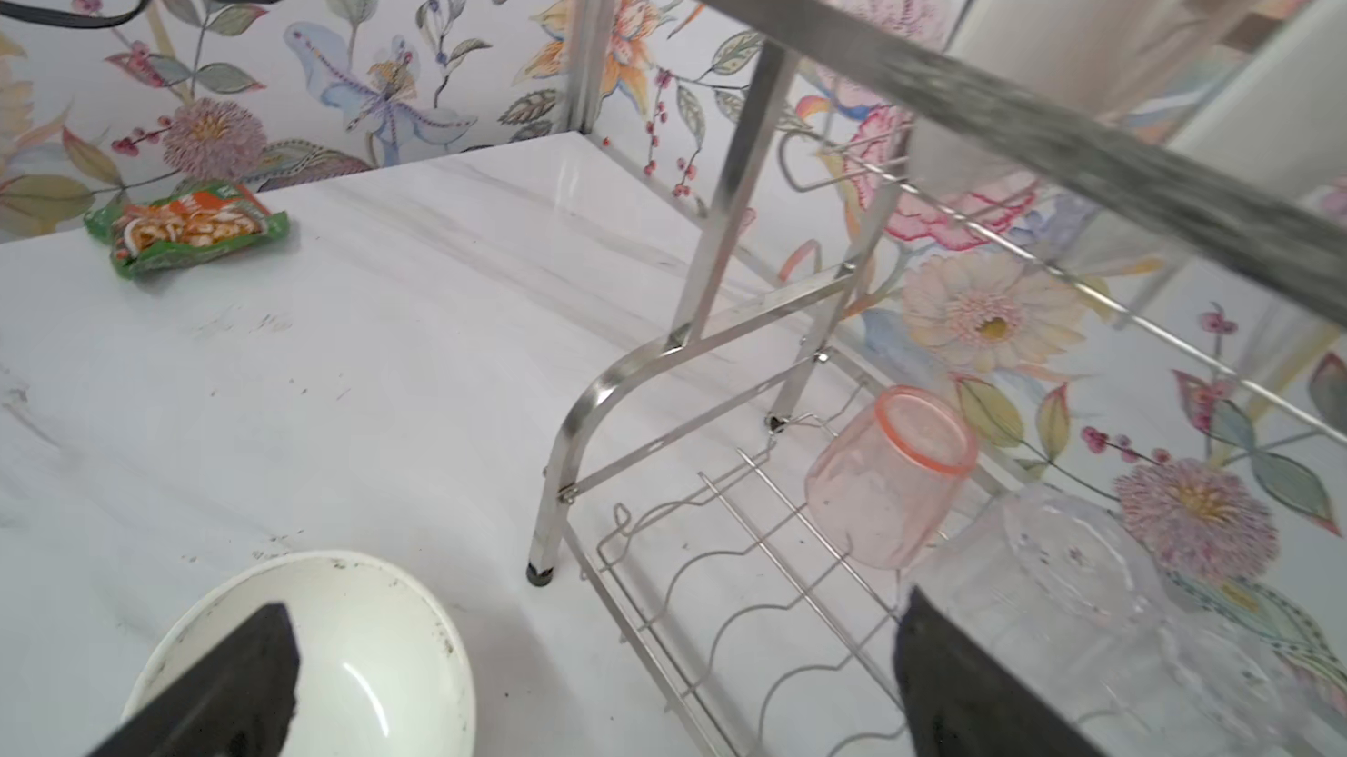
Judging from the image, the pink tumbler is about 10.1 cm long.
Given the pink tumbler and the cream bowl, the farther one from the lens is the pink tumbler.
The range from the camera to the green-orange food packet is 50.2 cm.
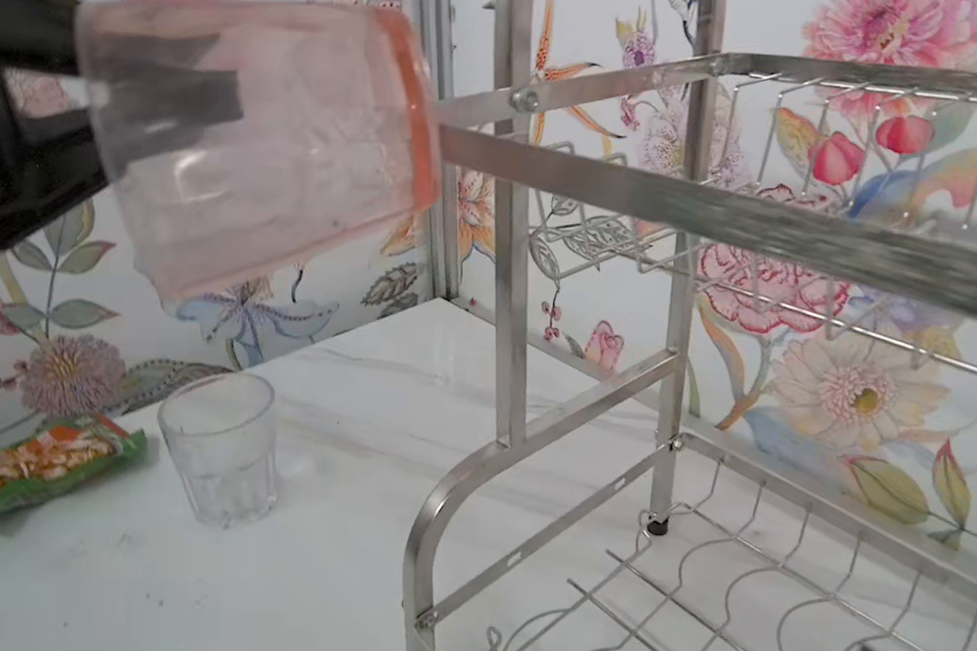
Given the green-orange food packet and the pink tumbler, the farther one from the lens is the green-orange food packet.
